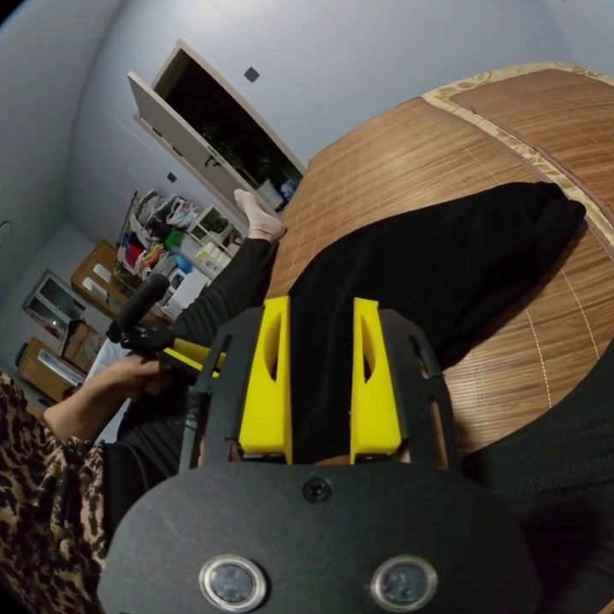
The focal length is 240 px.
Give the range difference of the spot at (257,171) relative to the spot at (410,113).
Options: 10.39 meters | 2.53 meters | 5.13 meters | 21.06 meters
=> 2.53 meters
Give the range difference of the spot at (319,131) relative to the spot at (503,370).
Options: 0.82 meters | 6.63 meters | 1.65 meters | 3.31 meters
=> 1.65 meters
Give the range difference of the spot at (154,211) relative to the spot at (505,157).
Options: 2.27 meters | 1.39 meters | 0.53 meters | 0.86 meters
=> 2.27 meters
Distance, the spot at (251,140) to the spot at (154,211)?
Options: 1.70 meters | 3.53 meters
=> 1.70 meters
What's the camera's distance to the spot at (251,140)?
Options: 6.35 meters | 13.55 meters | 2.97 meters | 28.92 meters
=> 2.97 meters
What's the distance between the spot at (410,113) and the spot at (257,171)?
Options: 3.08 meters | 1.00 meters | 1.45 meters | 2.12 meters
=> 3.08 meters
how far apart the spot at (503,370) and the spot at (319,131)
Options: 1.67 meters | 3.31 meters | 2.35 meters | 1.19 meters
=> 2.35 meters
